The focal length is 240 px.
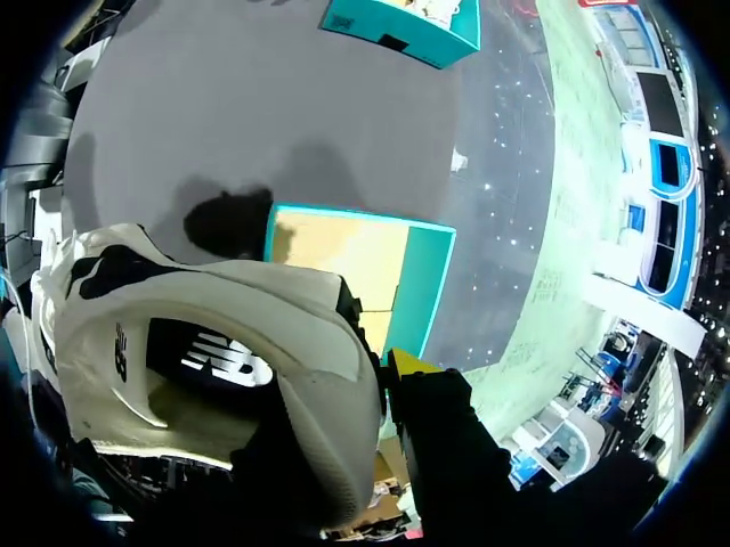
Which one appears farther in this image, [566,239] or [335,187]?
[566,239]

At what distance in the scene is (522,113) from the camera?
563mm

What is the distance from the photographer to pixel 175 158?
1.007 ft

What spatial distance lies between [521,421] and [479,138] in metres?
5.593

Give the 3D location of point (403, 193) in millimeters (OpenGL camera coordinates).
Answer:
(69, 146, -492)

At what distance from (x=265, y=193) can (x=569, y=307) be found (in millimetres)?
3864

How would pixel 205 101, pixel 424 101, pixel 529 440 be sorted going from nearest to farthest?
pixel 205 101, pixel 424 101, pixel 529 440

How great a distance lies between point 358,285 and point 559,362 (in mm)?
4908

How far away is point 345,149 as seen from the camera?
425 mm

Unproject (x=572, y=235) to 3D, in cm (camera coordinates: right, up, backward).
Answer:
(231.9, 31.3, -205.6)

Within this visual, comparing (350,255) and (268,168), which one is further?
(350,255)

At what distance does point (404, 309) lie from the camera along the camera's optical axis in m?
0.511

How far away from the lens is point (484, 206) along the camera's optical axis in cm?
63.3

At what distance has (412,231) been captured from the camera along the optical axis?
501mm

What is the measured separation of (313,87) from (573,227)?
293.8 cm

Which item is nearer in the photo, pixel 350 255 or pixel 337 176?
pixel 337 176

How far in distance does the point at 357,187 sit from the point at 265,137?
204 mm

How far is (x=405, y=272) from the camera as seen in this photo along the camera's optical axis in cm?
51.6

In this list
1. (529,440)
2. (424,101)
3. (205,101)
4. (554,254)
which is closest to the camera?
(205,101)

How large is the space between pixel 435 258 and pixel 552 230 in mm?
2191

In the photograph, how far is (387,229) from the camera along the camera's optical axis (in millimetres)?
495

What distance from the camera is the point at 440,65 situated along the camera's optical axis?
0.411 meters

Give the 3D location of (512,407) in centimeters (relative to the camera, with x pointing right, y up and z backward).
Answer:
(230.3, -234.7, -289.2)
